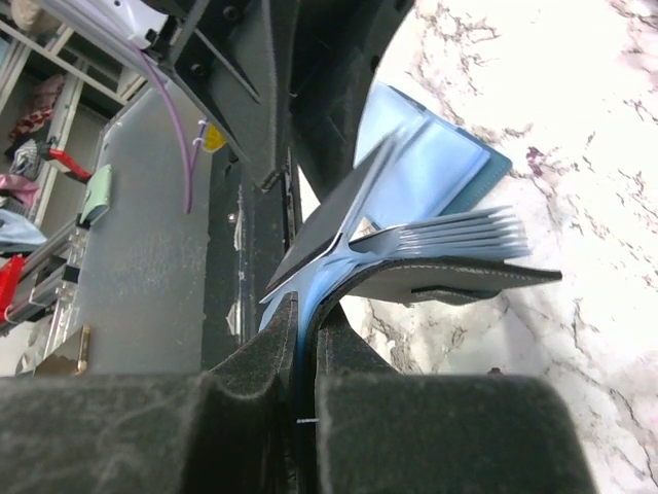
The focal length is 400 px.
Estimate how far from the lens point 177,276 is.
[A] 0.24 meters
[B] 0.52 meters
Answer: [B] 0.52 meters
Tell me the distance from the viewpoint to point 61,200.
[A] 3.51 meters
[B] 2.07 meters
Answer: [B] 2.07 meters
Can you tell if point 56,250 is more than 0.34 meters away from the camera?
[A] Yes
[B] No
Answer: [A] Yes
